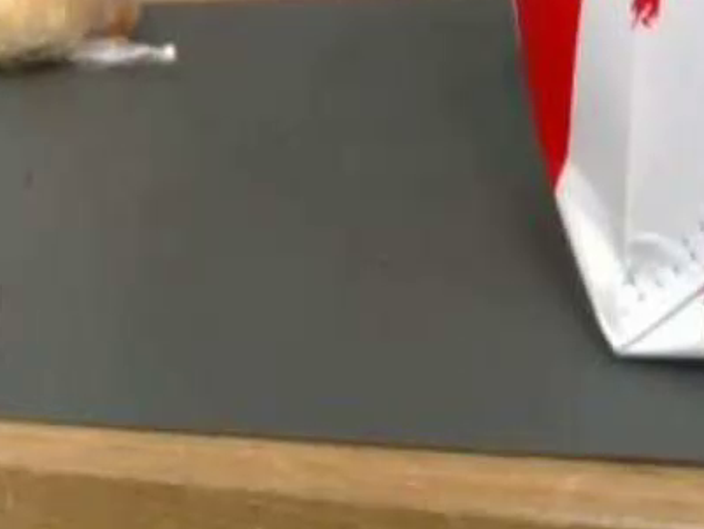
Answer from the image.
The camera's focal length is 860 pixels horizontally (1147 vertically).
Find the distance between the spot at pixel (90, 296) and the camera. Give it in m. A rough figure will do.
0.30 m.
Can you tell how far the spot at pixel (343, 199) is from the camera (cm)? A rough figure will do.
34 cm.
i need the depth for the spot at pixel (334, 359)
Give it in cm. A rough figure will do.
26 cm.
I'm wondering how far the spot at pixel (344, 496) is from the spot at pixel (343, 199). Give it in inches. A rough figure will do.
5 in.
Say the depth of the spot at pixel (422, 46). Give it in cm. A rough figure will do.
49 cm.
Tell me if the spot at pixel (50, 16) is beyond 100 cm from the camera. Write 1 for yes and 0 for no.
0
